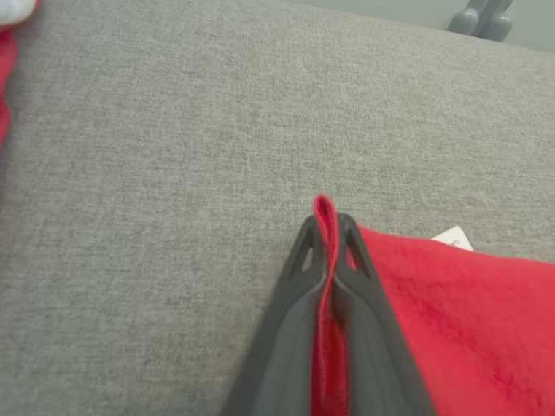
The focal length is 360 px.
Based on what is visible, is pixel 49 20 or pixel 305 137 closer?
pixel 305 137

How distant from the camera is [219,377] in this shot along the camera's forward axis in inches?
3.80

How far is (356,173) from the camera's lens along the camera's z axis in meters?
0.137

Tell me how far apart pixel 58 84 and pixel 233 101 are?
0.218ft

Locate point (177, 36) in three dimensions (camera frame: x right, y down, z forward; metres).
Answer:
(-0.047, -0.081, 0.172)

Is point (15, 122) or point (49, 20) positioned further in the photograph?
point (49, 20)

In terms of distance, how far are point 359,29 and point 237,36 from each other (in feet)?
0.238

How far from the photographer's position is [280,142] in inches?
5.57

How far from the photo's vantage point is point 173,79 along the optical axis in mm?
153

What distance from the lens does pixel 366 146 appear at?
0.479 ft

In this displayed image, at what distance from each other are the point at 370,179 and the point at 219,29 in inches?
4.36

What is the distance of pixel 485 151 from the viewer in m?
0.154

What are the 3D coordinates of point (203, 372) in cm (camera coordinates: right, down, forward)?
(-2.0, 4.4, 9.7)

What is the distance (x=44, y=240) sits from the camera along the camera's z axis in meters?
0.111

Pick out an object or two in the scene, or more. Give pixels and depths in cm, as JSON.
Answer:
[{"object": "grey metal leg", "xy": [493, 0], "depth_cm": 48.7}]

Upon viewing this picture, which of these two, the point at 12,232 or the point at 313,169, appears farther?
the point at 313,169

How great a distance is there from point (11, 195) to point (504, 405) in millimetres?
161

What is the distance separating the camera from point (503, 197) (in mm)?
140
